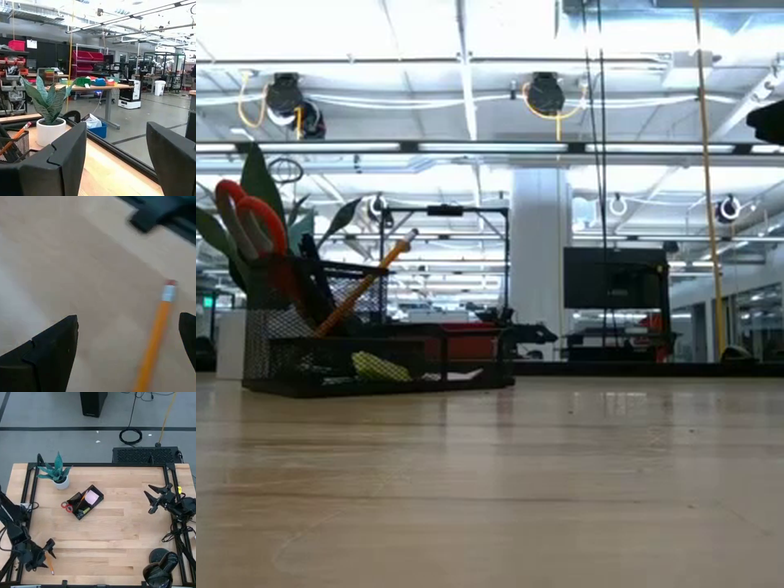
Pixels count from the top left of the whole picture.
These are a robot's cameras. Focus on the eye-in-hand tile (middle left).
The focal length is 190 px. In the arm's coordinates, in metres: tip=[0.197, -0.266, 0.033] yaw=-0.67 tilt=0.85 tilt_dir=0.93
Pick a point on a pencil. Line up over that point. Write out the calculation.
Pencil: pixel (154, 339)
Where the gripper would land: (125, 338)
Gap right in the picture: about 0.020 m
Gap up in the picture: about -0.003 m
Picture right, in the arm's axes = (cos(yaw), sin(yaw)) = (cos(-0.67), sin(-0.67)) = (0.784, -0.621)
Picture up, in the arm's axes = (-sin(yaw), cos(yaw)) = (0.621, 0.784)
Move = gap right * picture right + gap up * picture up = 0.020 * (0.784, -0.621) + (-0.003) * (0.621, 0.784) = (0.014, -0.015) m
Target = tip + move = (0.197, -0.266) + (0.014, -0.015) = (0.211, -0.281) m
Length of the move = sqrt(0.014^2 + (-0.015)^2) = 0.021 m
Lined up before moving (within 0.02 m)? 0.021 >= 0.02, so no
